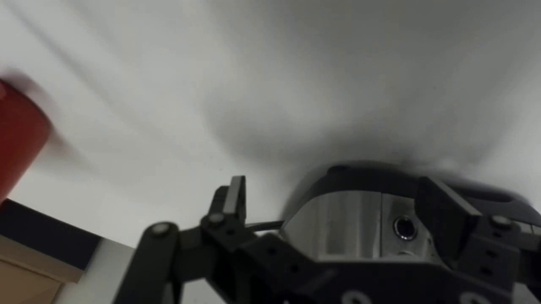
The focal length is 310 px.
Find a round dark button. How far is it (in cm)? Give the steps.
Location: (404, 228)
Edges: (399, 217), (409, 239)
Span in the image = √((409 - 399)² + (239 - 217)²) = 24 px
True span ≈ 1.1 cm
Distance = focal length · true span / span in the image = 310 · 1.1 / 24 = 14.2 cm
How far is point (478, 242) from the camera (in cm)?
9.6
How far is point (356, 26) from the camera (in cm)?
11.5
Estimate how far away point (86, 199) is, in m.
0.320
